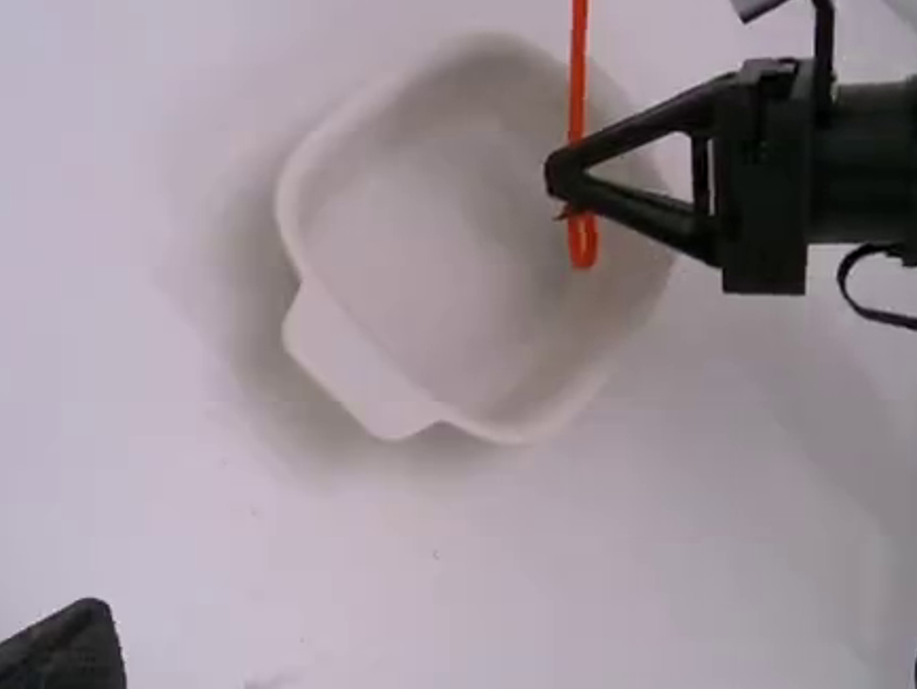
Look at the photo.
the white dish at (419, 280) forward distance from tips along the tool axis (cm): 25.5
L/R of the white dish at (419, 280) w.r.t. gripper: left
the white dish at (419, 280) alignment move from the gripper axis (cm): left: 4.3, down: 5.8
